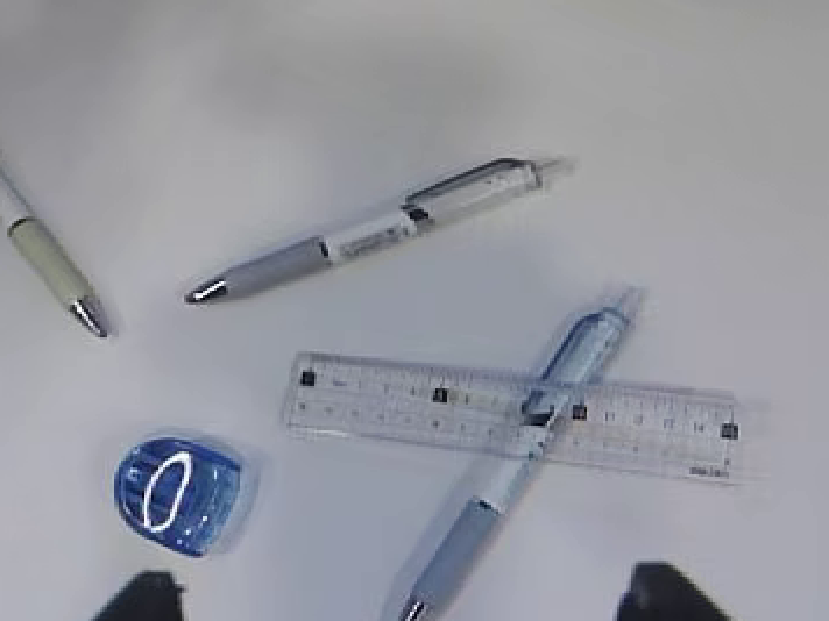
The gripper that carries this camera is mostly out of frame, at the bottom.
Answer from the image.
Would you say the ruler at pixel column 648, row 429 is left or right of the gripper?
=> right
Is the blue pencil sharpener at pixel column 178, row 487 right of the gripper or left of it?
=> left
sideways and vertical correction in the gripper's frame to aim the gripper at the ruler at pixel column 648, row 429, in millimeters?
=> 93 mm right / 111 mm down
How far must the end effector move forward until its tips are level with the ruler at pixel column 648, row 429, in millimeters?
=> roughly 246 mm
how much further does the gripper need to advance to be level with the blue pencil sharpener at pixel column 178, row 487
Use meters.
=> roughly 0.24 m
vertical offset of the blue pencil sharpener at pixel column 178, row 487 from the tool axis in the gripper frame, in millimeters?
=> 129 mm down
